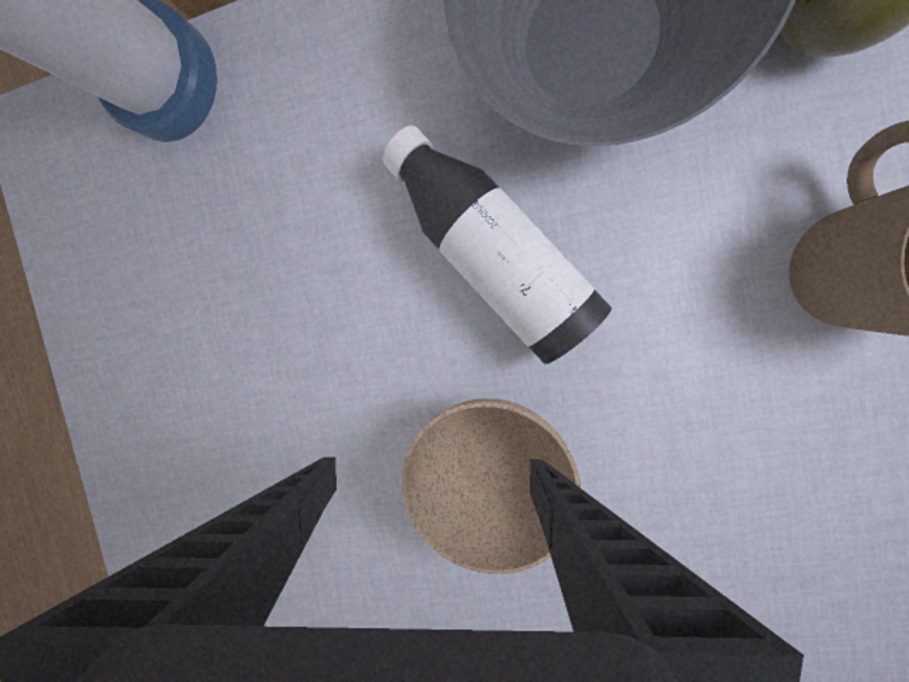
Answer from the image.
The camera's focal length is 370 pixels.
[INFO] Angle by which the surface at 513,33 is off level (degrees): 48
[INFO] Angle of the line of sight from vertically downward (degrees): 11
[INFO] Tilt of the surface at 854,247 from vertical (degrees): 2
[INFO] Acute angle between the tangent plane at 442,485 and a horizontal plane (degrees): 52
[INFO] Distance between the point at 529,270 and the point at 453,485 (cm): 16
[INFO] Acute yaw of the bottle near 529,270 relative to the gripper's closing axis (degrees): 47
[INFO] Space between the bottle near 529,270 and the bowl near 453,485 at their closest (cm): 3
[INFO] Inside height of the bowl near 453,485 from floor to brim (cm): 5
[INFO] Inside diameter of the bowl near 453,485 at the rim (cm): 10
